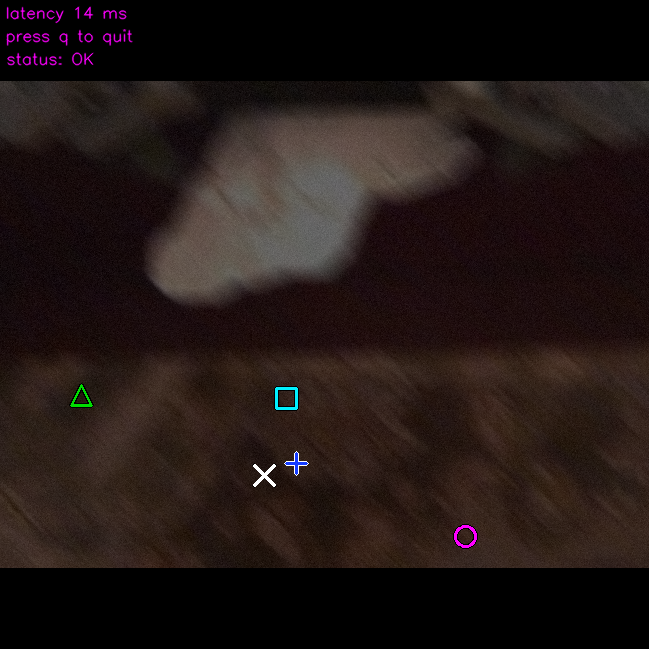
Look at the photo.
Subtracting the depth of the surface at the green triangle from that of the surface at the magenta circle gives forty-four centimetres.
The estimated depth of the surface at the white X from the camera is one hundred twenty-two centimetres.
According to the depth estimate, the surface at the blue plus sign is one hundred twenty-two centimetres from the camera.
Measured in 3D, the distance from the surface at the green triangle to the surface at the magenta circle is seventy-five centimetres.
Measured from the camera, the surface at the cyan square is one hundred twenty-five centimetres away.
